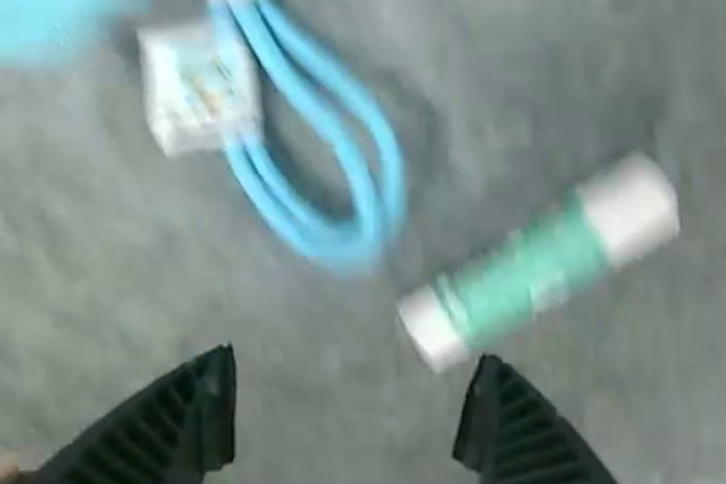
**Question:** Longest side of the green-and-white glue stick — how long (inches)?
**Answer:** 3.5 inches

